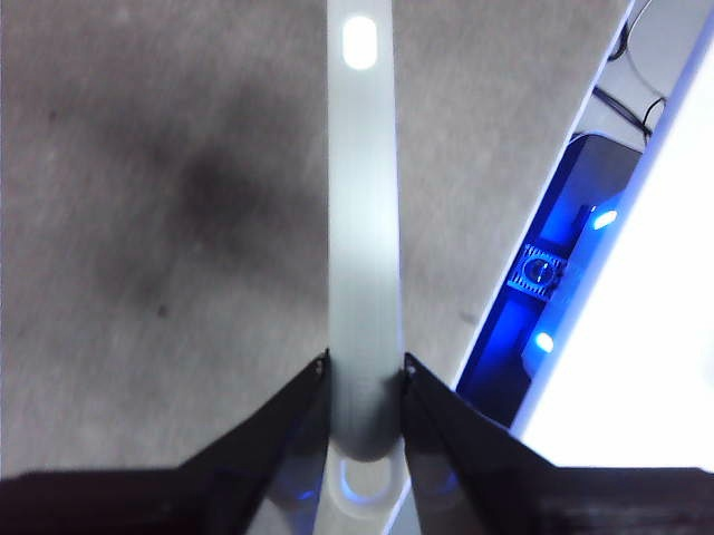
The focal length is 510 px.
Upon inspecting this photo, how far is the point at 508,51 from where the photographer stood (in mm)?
257

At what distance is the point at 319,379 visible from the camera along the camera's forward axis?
0.114 metres

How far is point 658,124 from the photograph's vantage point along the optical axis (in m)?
0.268

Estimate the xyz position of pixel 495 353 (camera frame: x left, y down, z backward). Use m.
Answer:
(-0.233, 0.153, -0.907)

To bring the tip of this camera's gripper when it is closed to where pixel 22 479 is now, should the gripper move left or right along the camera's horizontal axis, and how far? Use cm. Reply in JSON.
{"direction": "left", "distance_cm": 3.8}

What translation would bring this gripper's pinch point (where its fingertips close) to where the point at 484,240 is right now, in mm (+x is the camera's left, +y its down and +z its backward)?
(-60, -41, -123)

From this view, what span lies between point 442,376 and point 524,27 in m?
0.181

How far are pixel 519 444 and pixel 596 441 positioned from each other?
20.5 centimetres

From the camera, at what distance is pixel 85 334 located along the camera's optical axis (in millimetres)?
271

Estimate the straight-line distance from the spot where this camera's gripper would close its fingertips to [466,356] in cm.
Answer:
13.5

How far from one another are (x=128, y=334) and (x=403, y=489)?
196 mm

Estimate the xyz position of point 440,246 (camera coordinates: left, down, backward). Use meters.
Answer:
(-0.038, -0.011, -0.257)

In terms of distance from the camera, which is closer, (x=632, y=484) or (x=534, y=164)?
(x=632, y=484)

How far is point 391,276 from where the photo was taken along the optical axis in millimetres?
118

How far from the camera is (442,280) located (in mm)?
257

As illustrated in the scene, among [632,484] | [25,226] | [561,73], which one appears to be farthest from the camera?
[25,226]

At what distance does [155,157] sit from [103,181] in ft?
0.103

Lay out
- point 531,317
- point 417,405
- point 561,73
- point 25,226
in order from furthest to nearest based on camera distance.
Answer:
1. point 531,317
2. point 25,226
3. point 561,73
4. point 417,405

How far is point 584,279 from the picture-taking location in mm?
270

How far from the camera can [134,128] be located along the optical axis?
272mm

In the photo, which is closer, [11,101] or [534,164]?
[534,164]

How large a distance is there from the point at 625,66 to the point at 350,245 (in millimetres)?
1178

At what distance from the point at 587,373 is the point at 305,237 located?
6.31 inches

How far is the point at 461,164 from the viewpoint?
0.845 ft

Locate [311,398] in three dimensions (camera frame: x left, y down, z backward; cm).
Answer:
(1.1, 2.7, -10.4)

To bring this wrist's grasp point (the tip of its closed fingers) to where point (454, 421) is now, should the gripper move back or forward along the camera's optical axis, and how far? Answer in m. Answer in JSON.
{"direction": "back", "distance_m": 0.039}

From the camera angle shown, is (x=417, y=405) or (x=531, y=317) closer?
(x=417, y=405)
